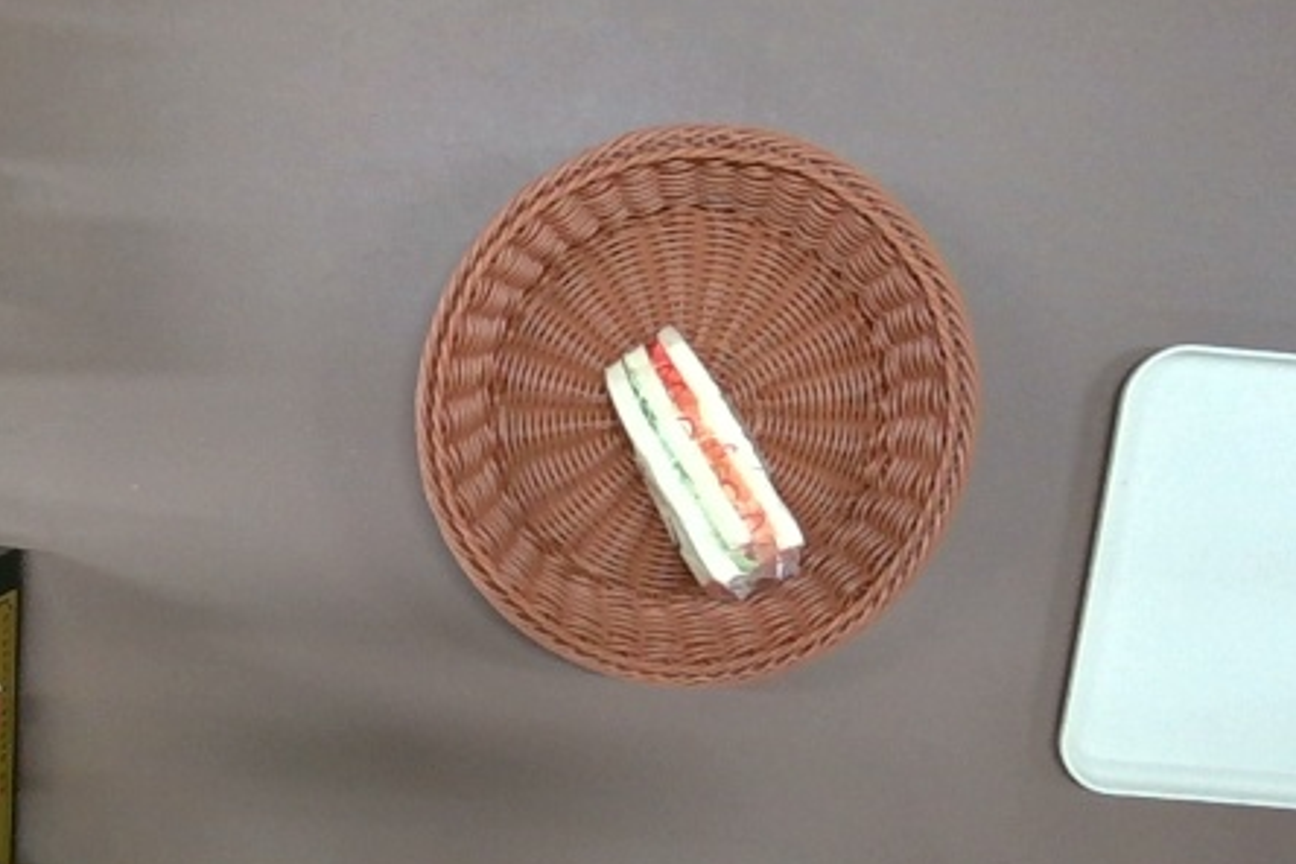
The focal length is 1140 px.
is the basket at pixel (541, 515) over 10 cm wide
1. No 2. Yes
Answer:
2.
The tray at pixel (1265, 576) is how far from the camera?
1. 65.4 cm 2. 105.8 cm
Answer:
1.
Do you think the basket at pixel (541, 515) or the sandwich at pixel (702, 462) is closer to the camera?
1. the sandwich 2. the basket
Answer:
1.
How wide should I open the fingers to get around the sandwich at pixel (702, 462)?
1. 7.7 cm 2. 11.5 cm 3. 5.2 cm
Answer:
3.
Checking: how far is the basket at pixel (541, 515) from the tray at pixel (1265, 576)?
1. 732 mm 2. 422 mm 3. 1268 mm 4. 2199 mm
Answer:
2.
